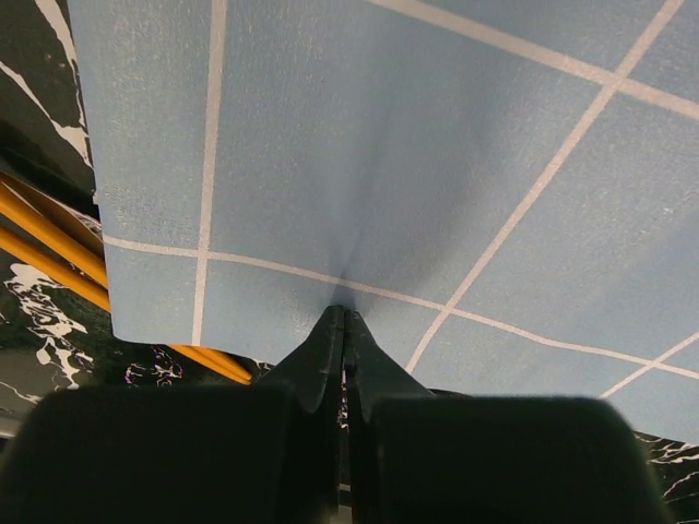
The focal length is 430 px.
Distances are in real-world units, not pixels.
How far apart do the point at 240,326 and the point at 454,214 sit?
0.09m

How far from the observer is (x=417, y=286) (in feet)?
0.46

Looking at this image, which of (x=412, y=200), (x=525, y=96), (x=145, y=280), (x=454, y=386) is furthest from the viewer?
(x=454, y=386)

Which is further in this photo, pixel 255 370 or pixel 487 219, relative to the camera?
pixel 255 370

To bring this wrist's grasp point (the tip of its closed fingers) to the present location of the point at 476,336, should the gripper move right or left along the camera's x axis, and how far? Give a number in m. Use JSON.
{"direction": "right", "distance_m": 0.047}

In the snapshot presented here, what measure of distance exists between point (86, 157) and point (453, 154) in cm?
10.0

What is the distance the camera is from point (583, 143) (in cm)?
9.9

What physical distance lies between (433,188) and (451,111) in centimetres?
2.1

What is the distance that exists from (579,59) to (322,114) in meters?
0.06

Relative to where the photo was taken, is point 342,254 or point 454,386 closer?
point 342,254

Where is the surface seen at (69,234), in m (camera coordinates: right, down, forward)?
(-0.091, -0.010, 0.136)

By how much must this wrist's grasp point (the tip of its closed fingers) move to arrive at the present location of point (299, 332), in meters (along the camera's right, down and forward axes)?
(-0.017, 0.006, 0.010)

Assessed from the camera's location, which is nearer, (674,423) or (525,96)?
(525,96)

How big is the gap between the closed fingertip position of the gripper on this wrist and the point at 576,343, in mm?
83

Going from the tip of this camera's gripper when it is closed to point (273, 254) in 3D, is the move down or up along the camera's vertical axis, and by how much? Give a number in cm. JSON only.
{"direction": "up", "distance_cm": 2.3}

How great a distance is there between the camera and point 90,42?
91 mm

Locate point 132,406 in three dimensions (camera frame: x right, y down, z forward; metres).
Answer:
(-0.017, 0.011, 0.033)

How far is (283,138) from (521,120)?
5.6 centimetres

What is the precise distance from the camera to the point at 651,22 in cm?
8.1

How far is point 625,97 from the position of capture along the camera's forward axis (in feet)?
0.30

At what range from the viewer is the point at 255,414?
0.108 ft

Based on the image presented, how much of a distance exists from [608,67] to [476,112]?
2.7 centimetres

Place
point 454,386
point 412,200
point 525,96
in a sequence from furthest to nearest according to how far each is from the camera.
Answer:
point 454,386
point 412,200
point 525,96

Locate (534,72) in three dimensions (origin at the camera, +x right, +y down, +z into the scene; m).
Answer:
(0.039, -0.041, 0.089)

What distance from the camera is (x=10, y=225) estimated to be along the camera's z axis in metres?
0.14

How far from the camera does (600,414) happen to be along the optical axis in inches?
1.30

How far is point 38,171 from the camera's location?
0.402 feet
